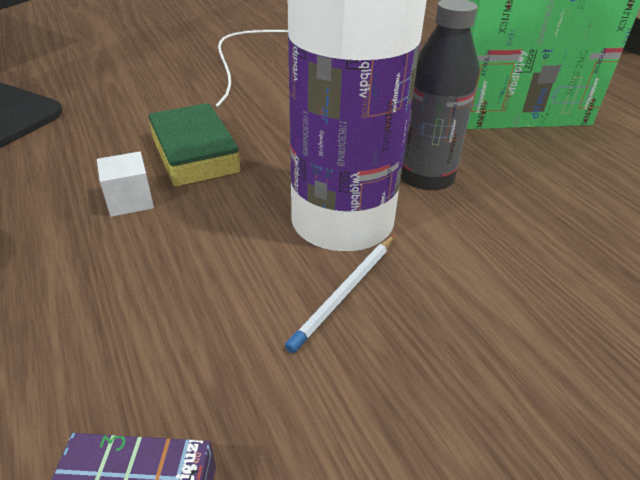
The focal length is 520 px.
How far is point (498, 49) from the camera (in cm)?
51.6
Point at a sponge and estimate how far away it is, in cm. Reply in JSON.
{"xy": [194, 144], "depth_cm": 48.1}
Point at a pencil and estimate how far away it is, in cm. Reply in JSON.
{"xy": [336, 298], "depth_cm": 36.7}
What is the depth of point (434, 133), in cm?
44.5
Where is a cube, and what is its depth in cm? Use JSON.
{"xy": [124, 183], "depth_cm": 42.9}
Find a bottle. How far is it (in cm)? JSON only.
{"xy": [442, 98], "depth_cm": 42.4}
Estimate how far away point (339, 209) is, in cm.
39.0
